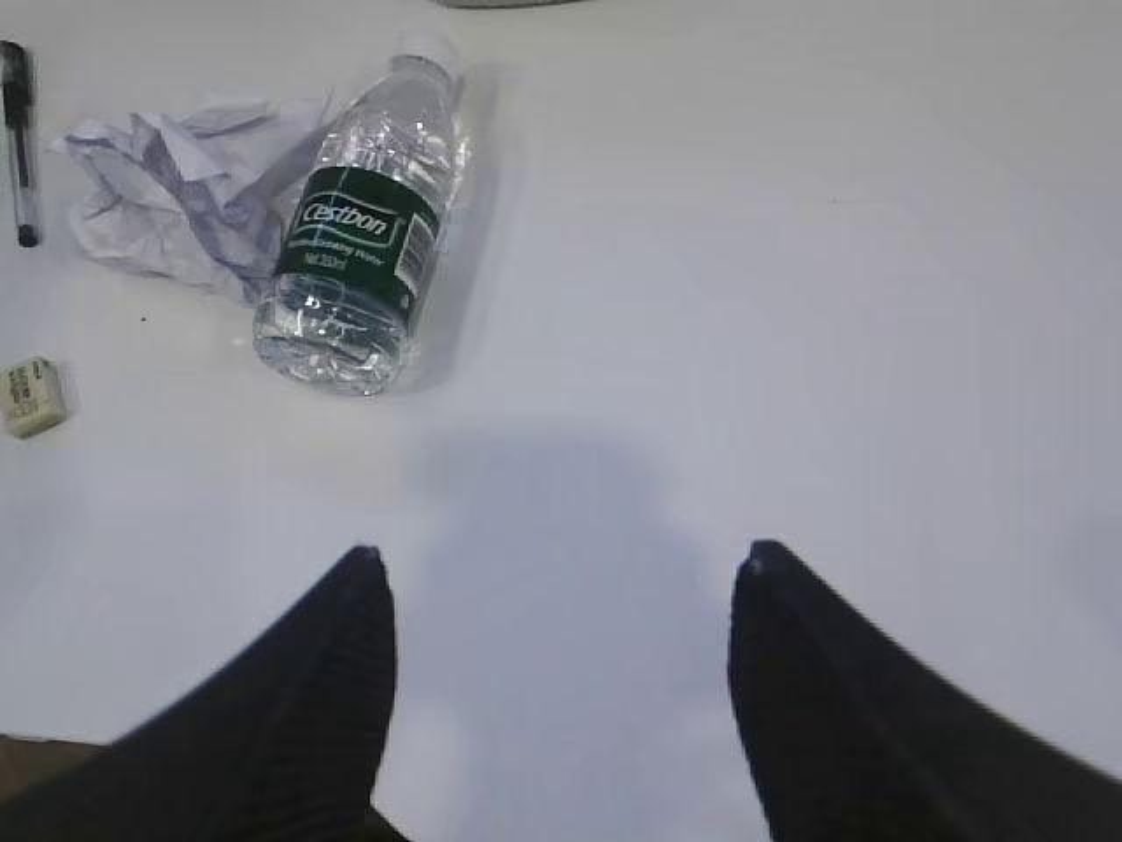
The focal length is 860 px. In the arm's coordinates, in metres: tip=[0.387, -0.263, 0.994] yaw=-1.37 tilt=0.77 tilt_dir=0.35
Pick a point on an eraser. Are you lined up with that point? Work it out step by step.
Eraser: pixel (32, 397)
Going straight down, the gripper lands at: (629, 642)
Offset right in the picture ≈ -0.265 m
Offset up in the picture ≈ 0.113 m
Picture right, in the arm's axes = (cos(yaw), sin(yaw)) = (cos(-1.37), sin(-1.37)) = (0.199, -0.980)
Picture up, in the arm's axes = (-sin(yaw), cos(yaw)) = (0.980, 0.199)
Move = offset right · picture right + offset up · picture up = -0.265 · (0.199, -0.980) + 0.113 · (0.980, 0.199) = (0.058, 0.282) m
New position = tip + move = (0.387, -0.263) + (0.058, 0.282) = (0.445, 0.019) m
Distance to move = √(0.058² + 0.282²) = 0.288 m
Lined up (within 0.02 m)? 0.288 ≥ 0.02, so no
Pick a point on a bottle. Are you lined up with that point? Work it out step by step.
Bottle: pixel (360, 221)
Going straight down, the gripper lands at: (629, 642)
Offset right in the picture ≈ -0.100 m
Offset up in the picture ≈ 0.164 m
Picture right, in the arm's axes = (cos(yaw), sin(yaw)) = (cos(-1.37), sin(-1.37)) = (0.199, -0.980)
Picture up, in the arm's axes = (-sin(yaw), cos(yaw)) = (0.980, 0.199)
Move = offset right · picture right + offset up · picture up = -0.100 · (0.199, -0.980) + 0.164 · (0.980, 0.199) = (0.141, 0.131) m
New position = tip + move = (0.387, -0.263) + (0.141, 0.131) = (0.528, -0.132) m
Distance to move = √(0.141² + 0.131²) = 0.192 m
Lined up (within 0.02 m)? 0.192 ≥ 0.02, so no
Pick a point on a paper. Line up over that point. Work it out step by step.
Paper: pixel (165, 185)
Going straight down, the gripper lands at: (629, 642)
Offset right in the picture ≈ -0.172 m
Offset up in the picture ≈ 0.175 m
Picture right, in the arm's axes = (cos(yaw), sin(yaw)) = (cos(-1.37), sin(-1.37)) = (0.199, -0.980)
Picture up, in the arm's axes = (-sin(yaw), cos(yaw)) = (0.980, 0.199)
Move = offset right · picture right + offset up · picture up = -0.172 · (0.199, -0.980) + 0.175 · (0.980, 0.199) = (0.137, 0.203) m
New position = tip + move = (0.387, -0.263) + (0.137, 0.203) = (0.524, -0.060) m
Distance to move = √(0.137² + 0.203²) = 0.245 m
Already lined up (within 0.02 m)? 0.245 ≥ 0.02, so no
